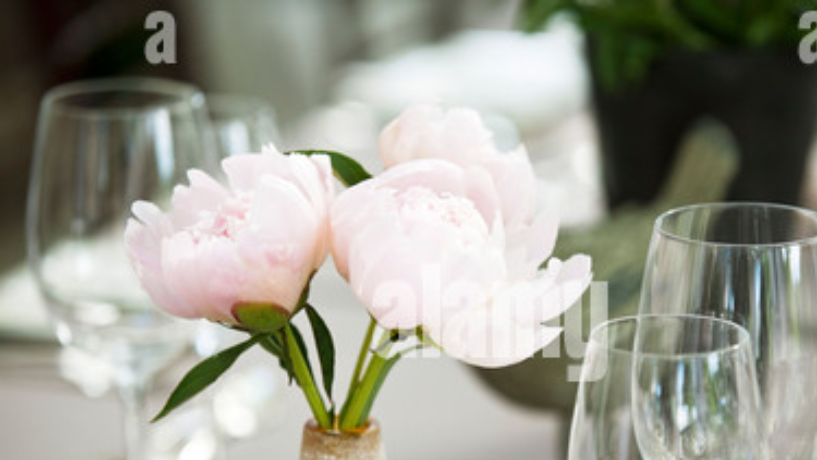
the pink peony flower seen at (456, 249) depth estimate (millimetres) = 795
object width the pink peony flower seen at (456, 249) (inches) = 3
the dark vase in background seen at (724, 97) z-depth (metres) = 1.33
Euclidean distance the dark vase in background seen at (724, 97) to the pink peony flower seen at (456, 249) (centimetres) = 57
